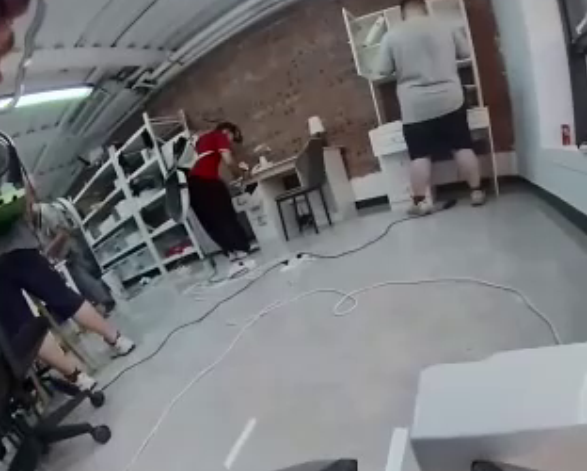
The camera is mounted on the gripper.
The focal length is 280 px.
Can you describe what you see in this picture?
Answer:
I see a tilted view of a workroom where several people are busy around shelves and desks, with cables lying across a grey floor.
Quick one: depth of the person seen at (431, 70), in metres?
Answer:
1.77m.
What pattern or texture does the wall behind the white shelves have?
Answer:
Reddish-brown brick
